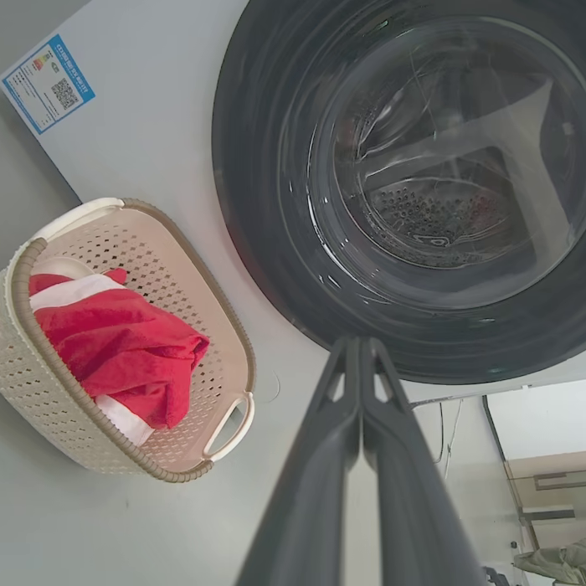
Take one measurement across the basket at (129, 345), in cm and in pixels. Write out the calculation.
Real size ≈ 22.2 cm
Edges: (36, 428), (210, 274)
Size in the image = √((210 - 36)² + (428 - 274)²) = 232 px
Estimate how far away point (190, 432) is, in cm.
44.1
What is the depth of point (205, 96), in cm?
38.7
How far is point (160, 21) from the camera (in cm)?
35.7
